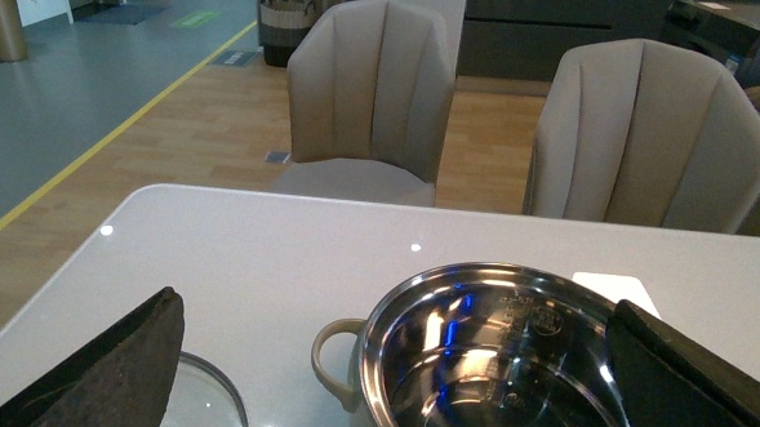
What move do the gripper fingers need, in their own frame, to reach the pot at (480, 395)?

11.0 centimeters right, then 30.5 centimeters down, then 23.1 centimeters forward

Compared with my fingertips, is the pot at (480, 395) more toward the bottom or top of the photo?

bottom

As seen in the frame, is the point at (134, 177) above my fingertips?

yes

